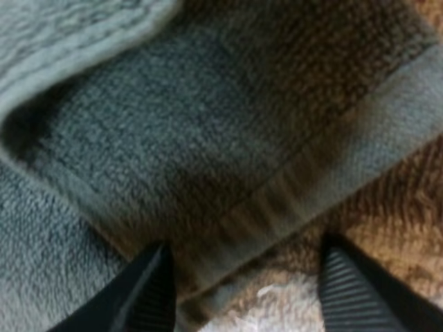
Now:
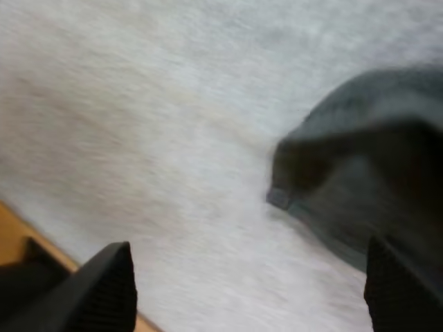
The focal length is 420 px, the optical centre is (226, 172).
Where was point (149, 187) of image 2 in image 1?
out of view
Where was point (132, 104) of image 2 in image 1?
out of view
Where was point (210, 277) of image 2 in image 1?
out of view
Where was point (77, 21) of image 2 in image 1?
out of view
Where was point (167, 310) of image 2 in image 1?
out of view
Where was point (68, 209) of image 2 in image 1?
out of view
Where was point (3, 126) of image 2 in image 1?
out of view
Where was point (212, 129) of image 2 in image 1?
out of view
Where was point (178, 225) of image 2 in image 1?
out of view
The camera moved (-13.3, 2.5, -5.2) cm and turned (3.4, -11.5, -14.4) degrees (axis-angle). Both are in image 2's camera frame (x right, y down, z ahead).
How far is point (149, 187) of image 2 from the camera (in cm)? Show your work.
Same point in image 1: out of view, so can't triangulate
Depth ≈ 29.8 cm
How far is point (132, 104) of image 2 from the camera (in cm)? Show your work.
Same point in image 1: out of view, so can't triangulate
Depth ≈ 30.4 cm
